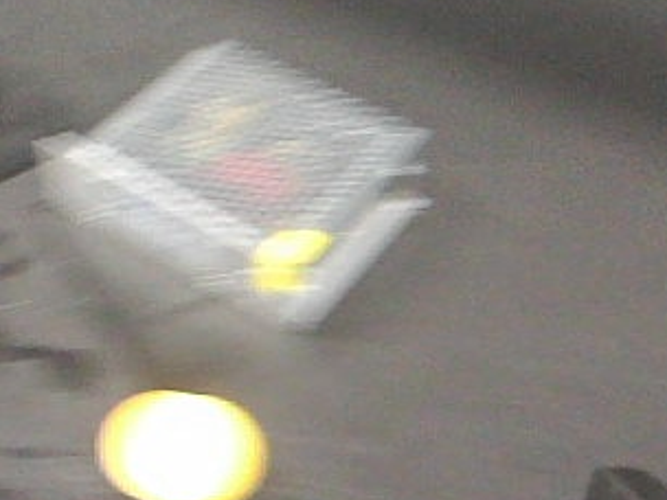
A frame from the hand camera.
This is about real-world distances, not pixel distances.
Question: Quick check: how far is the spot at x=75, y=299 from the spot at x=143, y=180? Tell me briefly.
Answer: 5.6cm

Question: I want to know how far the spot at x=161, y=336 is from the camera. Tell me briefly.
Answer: Close to 42.7cm.

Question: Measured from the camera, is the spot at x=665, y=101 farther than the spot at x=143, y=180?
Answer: yes

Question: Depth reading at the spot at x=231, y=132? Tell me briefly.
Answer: Approximately 45.5cm.

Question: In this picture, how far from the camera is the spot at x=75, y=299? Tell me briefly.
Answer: 43.5cm from the camera.

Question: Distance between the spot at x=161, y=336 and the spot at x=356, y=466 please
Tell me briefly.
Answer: Estimated: 9.4cm.

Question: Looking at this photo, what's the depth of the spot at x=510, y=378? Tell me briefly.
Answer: Somewhere near 43.3cm.

